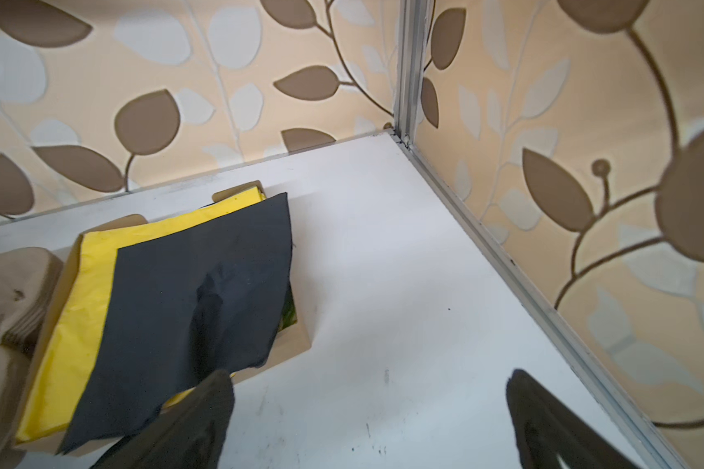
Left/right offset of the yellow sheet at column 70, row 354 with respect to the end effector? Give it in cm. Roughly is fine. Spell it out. Twenty-six centimetres left.
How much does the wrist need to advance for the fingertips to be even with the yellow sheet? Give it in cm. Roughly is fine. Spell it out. Eleven centimetres.
